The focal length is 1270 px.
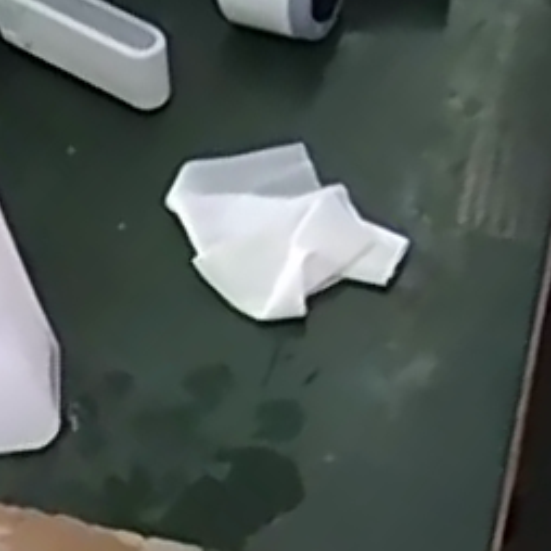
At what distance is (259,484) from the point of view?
531 millimetres

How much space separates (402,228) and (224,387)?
117 millimetres

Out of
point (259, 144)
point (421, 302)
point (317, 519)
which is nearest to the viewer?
point (317, 519)

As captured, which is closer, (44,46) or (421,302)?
(421,302)

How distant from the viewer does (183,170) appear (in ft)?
2.043

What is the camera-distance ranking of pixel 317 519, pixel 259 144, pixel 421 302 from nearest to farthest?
pixel 317 519, pixel 421 302, pixel 259 144

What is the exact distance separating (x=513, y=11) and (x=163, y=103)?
0.196m

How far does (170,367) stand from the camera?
571mm

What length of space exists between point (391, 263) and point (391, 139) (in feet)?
0.282

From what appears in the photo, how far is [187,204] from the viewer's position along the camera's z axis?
1.980 ft

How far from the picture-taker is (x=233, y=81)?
2.193 ft

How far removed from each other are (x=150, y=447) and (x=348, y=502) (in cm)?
9.0

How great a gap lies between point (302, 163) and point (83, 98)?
0.125 meters

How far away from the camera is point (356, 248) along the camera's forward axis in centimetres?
58.9

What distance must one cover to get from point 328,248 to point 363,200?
40mm

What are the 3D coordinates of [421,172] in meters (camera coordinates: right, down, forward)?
(0.072, -0.050, 0.624)

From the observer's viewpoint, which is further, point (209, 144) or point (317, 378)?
point (209, 144)

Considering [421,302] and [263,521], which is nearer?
[263,521]

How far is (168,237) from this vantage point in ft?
2.004

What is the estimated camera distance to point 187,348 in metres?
0.576

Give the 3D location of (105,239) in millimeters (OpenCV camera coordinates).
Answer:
(-82, -17, 618)

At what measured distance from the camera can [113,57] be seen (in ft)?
2.094

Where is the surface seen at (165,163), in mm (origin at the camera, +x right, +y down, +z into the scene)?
(-55, -56, 644)
